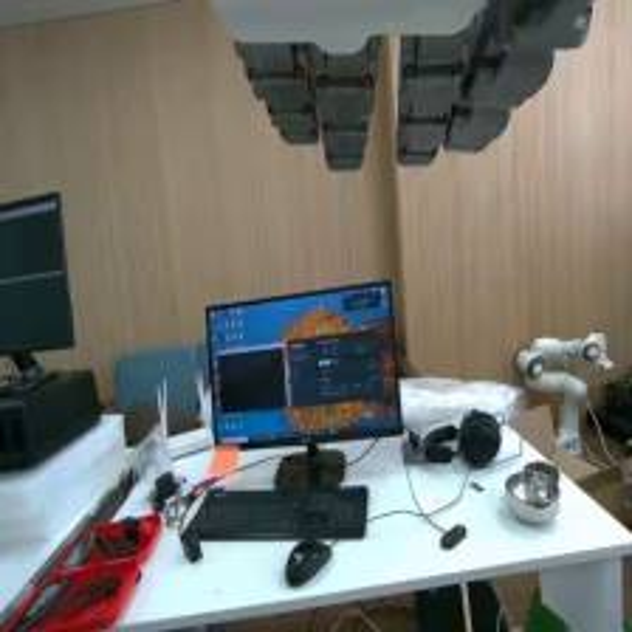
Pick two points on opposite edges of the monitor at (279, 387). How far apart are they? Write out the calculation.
Real size: about 53.7 cm
Opposite edges: (211, 393), (397, 377)
Size in pixels = sqrt((397 - 211)^2 + (393 - 377)^2) = 187 px
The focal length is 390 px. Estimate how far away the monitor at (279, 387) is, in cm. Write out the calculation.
Depth = focal length * real size / size in pixels = 390 * 53.7 / 187 = 112.0 cm
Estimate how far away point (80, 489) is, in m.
1.131
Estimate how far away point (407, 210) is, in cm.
251.2
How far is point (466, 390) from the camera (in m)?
1.183
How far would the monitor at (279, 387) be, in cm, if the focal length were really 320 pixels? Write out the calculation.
Depth = focal length * real size / size in pixels = 320 * 53.7 / 187 = 91.9 cm
